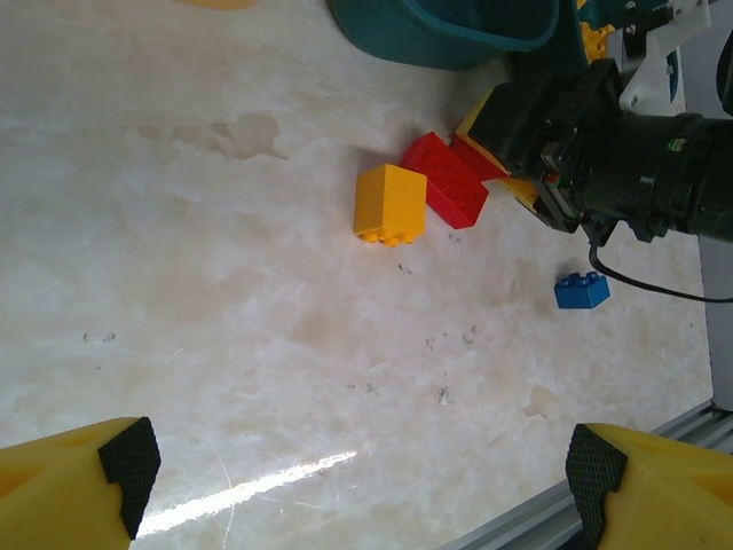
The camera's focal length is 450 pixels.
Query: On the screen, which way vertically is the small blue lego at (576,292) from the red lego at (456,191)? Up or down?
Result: down
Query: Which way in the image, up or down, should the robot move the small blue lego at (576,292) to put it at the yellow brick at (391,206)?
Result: up
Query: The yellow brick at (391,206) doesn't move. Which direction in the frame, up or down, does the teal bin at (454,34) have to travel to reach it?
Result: down
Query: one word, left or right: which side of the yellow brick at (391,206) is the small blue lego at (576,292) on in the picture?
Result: right
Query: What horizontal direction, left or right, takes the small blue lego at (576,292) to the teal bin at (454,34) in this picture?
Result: left
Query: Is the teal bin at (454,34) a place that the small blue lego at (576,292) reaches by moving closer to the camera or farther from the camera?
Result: closer
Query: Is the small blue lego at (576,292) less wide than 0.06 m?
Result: Yes.
